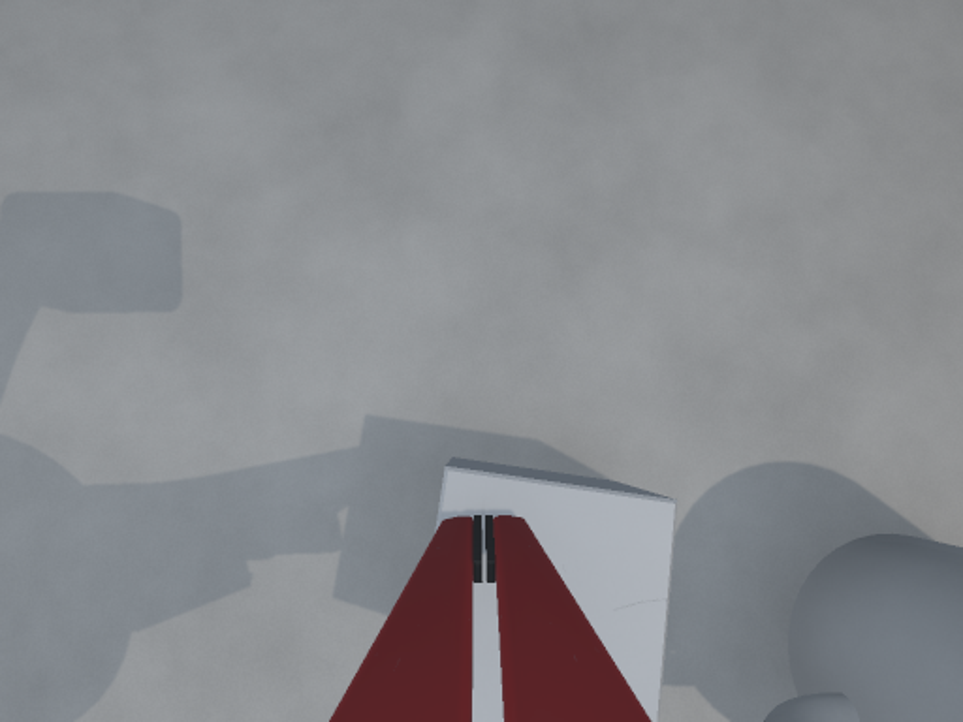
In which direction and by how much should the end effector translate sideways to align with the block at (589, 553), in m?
Right by 0.025 meters.
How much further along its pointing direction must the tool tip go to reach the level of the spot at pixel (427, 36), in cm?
12.5 centimeters.
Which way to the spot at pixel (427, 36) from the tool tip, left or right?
Left.
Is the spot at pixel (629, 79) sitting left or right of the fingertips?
Right.
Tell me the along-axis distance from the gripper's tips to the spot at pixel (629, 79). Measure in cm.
11.9 centimeters.
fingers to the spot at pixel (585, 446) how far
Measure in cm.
7.3 centimeters.
